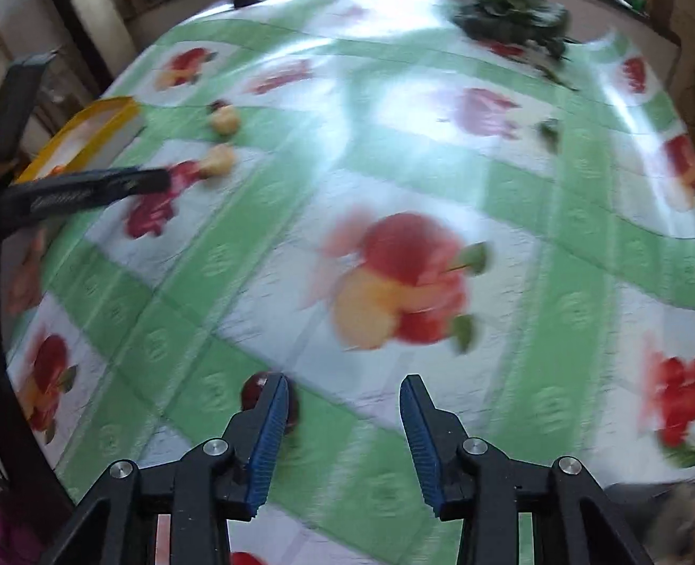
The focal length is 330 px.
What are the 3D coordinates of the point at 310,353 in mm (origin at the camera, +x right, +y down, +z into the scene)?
(-18, 35, 158)

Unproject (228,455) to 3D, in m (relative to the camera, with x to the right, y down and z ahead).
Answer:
(-0.029, 0.042, 0.069)

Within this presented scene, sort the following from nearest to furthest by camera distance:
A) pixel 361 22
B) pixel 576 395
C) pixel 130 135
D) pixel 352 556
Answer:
pixel 352 556
pixel 576 395
pixel 130 135
pixel 361 22

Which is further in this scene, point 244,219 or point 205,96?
point 205,96

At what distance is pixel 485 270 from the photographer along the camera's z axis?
169mm

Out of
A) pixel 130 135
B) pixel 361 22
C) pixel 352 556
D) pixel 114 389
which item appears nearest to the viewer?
pixel 352 556

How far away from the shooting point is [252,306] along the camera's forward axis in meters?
0.175

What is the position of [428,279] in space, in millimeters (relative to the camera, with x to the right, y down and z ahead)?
(43, -2, 170)

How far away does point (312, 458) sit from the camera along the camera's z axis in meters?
0.133

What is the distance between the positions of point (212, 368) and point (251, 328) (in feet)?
0.101

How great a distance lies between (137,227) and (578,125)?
16.01 inches

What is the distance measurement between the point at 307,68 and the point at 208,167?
0.188 metres

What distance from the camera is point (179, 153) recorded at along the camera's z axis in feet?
0.870

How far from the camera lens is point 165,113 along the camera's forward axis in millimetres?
323

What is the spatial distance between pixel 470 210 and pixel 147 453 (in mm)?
238

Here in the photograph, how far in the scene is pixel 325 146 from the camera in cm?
23.4

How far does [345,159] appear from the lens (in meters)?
0.224

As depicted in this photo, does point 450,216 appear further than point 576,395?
Yes

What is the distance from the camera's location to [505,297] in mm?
160

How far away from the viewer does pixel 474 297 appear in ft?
0.532

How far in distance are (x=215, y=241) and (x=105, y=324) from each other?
0.331 feet

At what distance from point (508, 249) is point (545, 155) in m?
0.110

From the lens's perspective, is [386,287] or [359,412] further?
[386,287]
